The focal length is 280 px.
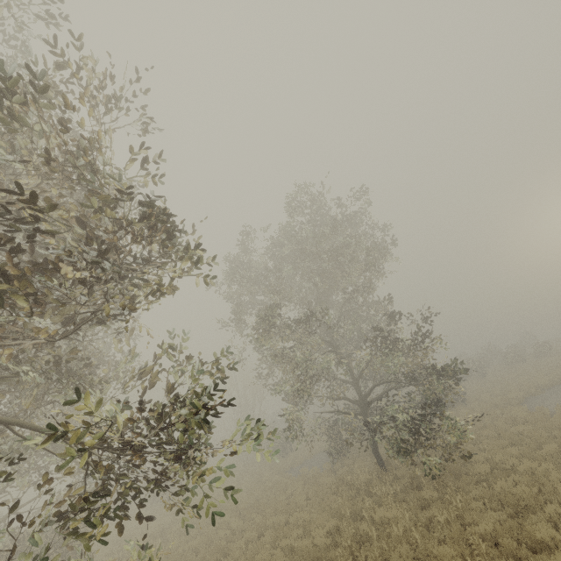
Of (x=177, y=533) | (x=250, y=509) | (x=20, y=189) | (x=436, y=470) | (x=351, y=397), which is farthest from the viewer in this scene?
(x=351, y=397)

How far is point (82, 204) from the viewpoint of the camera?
363 centimetres

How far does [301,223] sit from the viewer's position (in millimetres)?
13703

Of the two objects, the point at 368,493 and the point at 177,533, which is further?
the point at 177,533

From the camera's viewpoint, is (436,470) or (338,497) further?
(338,497)

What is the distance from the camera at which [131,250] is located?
414 cm

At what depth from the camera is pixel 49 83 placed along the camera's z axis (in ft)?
15.8

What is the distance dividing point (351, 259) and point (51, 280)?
12657 millimetres

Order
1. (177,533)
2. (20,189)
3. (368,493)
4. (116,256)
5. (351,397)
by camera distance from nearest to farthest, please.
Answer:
(20,189), (116,256), (368,493), (177,533), (351,397)

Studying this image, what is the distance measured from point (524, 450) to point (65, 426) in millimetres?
15351

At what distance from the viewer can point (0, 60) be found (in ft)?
10.2

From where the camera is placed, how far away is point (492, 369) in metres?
34.5

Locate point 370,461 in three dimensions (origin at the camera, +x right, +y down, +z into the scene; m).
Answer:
(5.41, 10.89, 16.88)

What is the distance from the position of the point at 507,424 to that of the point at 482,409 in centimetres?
516

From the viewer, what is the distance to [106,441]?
4.07m

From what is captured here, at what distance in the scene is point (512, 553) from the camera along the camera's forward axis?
6805 millimetres

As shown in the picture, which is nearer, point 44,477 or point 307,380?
point 44,477

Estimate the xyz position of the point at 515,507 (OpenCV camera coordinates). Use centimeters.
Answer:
(716, 690, 854)

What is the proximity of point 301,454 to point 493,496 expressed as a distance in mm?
18446

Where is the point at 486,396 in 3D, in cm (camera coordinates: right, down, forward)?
(1577, 891, 2152)

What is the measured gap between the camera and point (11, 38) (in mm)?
7191

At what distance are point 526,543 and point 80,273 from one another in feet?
38.0
